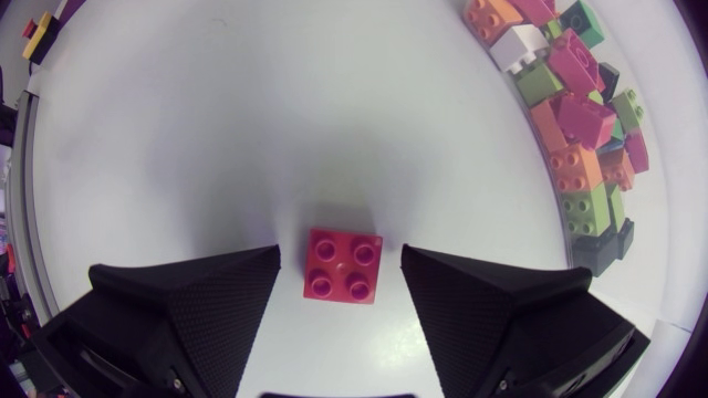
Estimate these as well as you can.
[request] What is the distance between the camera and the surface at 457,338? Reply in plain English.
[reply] Seen from the camera, the surface at 457,338 lies at a depth of 6.1 centimeters.
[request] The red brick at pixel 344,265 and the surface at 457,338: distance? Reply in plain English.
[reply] Taking depth into account, the red brick at pixel 344,265 and the surface at 457,338 are 5.7 centimeters apart.
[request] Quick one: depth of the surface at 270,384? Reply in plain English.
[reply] The camera is separated from the surface at 270,384 by 11.2 centimeters.
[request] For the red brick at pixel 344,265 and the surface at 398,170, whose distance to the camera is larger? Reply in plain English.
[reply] Given the red brick at pixel 344,265 and the surface at 398,170, the farther one from the lens is the surface at 398,170.
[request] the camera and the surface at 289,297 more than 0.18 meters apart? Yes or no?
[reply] No.
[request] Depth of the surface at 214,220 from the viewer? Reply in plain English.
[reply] Relative to the camera, the surface at 214,220 sits at a depth of 12.2 centimeters.
